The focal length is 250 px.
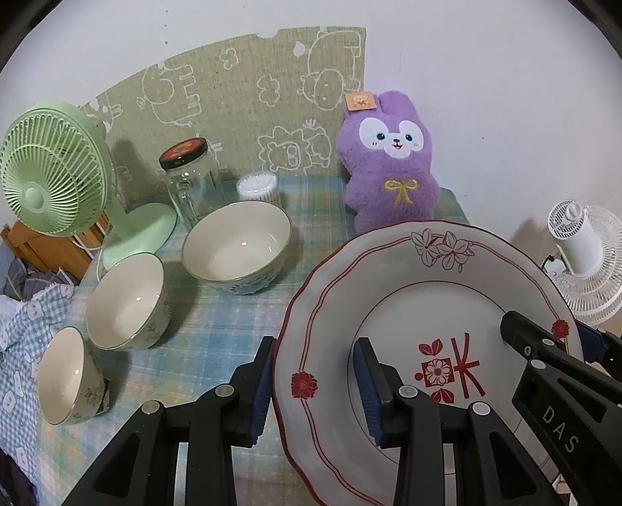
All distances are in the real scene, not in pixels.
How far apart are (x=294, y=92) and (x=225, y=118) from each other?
12.0 cm

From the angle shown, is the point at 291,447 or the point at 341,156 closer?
the point at 291,447

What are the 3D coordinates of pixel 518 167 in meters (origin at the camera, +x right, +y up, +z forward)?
(0.421, 0.190, 0.365)

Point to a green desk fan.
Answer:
(54, 172)

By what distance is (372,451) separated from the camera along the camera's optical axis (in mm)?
87

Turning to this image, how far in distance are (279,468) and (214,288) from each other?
0.220 metres

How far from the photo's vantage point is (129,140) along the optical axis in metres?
0.364

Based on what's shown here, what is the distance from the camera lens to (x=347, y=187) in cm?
33.6

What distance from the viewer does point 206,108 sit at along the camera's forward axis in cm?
34.2

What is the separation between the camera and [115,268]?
247 mm

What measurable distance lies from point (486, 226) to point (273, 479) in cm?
62.2

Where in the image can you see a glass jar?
(189, 184)

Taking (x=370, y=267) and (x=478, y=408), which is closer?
(x=478, y=408)

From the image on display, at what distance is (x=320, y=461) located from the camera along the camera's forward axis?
71mm

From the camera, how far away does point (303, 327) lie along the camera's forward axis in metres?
0.109

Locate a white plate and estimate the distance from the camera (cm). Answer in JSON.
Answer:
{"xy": [414, 303], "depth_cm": 13.6}

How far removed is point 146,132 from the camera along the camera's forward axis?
35.9 cm

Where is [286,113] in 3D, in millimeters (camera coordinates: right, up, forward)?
(-40, 223, 356)

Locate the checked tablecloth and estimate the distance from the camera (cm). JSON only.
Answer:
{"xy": [214, 332], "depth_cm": 25.7}

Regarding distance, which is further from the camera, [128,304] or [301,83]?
[301,83]

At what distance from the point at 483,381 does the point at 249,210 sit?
0.947 ft

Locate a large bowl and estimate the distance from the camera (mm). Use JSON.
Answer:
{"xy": [238, 242], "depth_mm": 302}

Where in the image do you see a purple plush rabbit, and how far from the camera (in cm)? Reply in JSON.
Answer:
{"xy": [390, 168], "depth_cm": 28.9}
